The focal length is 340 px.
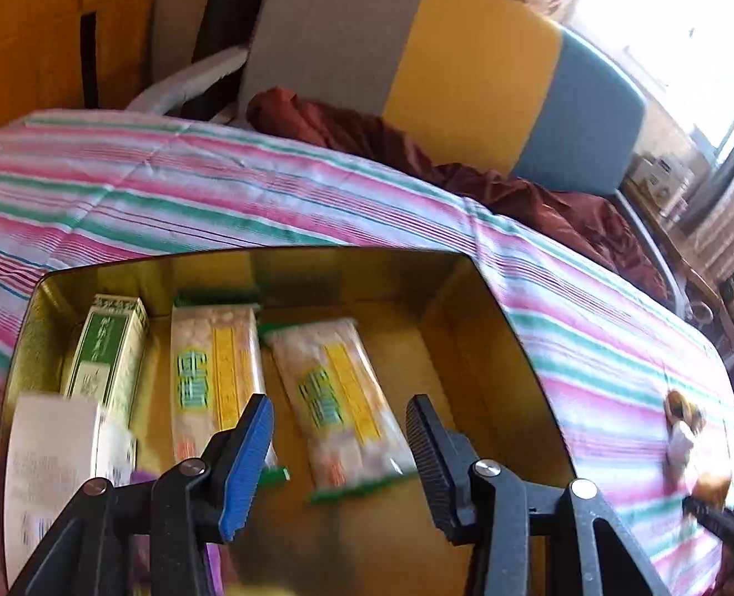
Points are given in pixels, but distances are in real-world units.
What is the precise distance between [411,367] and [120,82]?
1184mm

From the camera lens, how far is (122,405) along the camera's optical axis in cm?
13.3

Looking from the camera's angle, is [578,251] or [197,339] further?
[578,251]

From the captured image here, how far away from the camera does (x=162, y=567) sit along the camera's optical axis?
0.038m

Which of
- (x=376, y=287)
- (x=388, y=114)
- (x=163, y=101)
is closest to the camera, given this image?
(x=376, y=287)

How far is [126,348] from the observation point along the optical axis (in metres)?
0.140

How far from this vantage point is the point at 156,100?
0.399m

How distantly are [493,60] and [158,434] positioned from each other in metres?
0.925

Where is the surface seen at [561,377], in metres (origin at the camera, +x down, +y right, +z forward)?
(0.066, 0.169, 0.254)

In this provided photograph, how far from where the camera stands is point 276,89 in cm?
37.7

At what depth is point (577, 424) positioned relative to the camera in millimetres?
229

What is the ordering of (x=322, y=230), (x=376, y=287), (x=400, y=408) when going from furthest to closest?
1. (x=322, y=230)
2. (x=376, y=287)
3. (x=400, y=408)

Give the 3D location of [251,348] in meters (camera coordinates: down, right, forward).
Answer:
(0.027, -0.061, 0.173)

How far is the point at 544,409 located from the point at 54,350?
0.282m

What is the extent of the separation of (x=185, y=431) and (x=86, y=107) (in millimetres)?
1072

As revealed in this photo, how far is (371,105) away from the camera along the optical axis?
742 mm

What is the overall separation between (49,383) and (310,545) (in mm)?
169

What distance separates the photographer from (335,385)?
0.546 feet

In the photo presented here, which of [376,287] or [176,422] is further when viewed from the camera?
[376,287]

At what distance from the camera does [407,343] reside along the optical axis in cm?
22.9

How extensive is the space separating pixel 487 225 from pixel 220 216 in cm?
27.7

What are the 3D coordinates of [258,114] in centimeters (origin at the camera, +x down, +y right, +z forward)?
(-23.8, -13.4, 37.6)

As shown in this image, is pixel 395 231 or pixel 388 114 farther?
pixel 388 114
